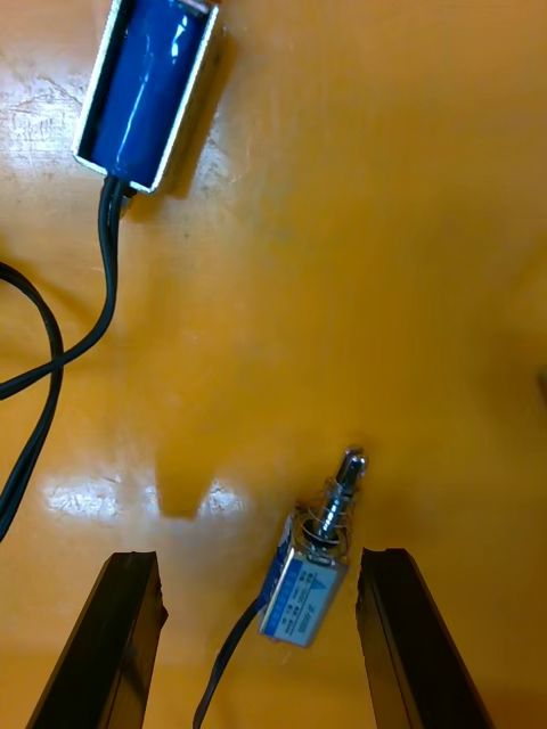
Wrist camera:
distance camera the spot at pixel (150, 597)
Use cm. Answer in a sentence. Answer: The spot at pixel (150, 597) has a depth from the camera of 9 centimeters.
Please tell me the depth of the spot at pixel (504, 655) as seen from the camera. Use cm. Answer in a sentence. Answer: The spot at pixel (504, 655) has a depth from the camera of 12 centimeters.
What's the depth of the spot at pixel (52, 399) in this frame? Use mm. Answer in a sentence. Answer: In camera coordinates, the spot at pixel (52, 399) has a depth of 82 millimeters.
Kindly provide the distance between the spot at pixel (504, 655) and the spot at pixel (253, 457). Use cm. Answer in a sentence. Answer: From the spot at pixel (504, 655) to the spot at pixel (253, 457) it is 9 centimeters.
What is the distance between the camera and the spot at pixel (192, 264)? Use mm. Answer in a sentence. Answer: Along the camera's viewing axis, the spot at pixel (192, 264) is 93 millimeters out.
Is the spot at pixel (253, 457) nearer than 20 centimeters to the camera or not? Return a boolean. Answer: true
